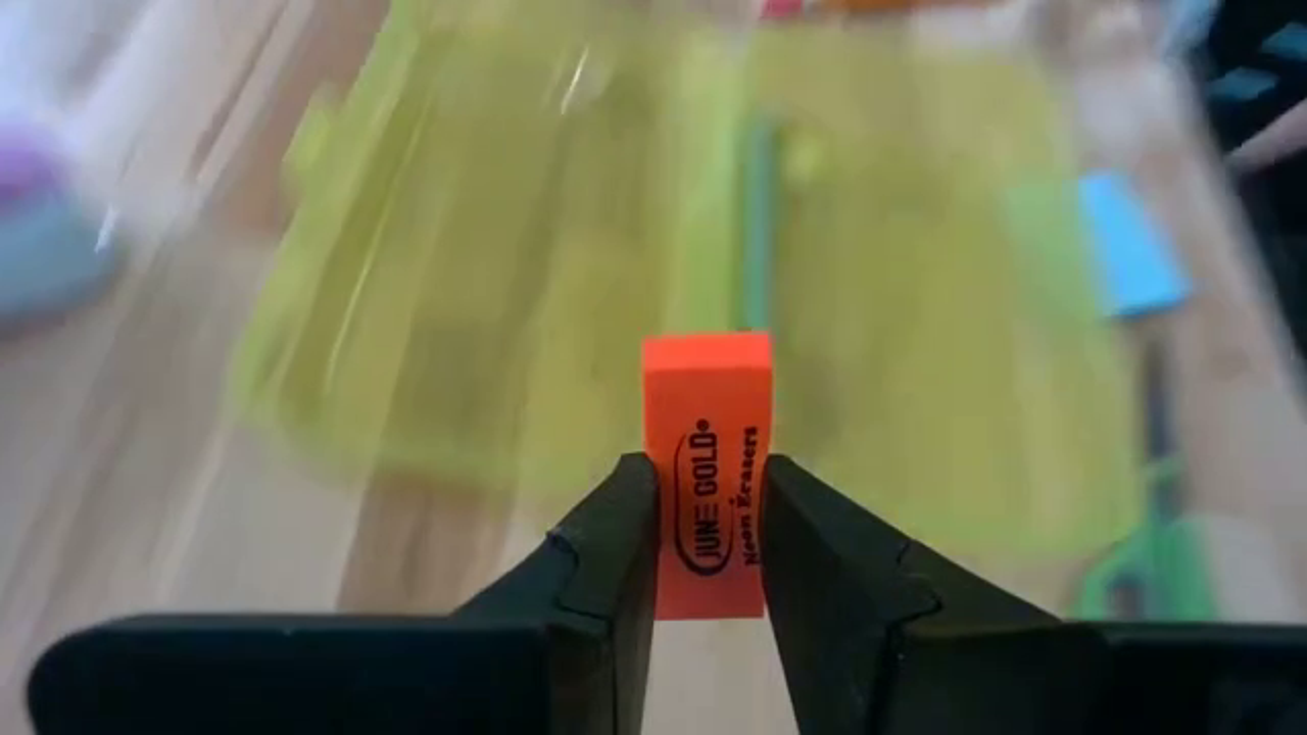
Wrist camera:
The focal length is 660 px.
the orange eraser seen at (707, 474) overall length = 2 inches
